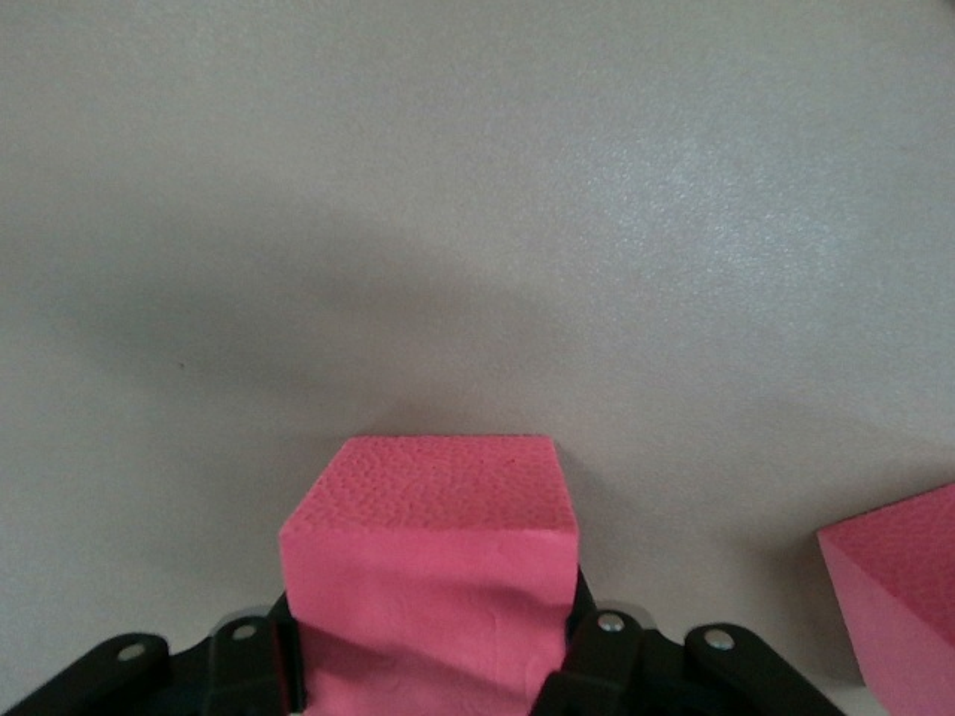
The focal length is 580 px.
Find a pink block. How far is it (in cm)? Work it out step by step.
Position in the image: (429, 548)
Edges: (285, 576), (575, 576)
Apparent span = 575 - 285 = 290 px
True span ≈ 5.9 cm
Distance = focal length · true span / apparent span = 580 · 5.9 / 290 = 11.8 cm
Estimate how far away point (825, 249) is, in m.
0.16
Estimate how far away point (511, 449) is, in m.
0.16
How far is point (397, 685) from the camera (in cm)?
12.3
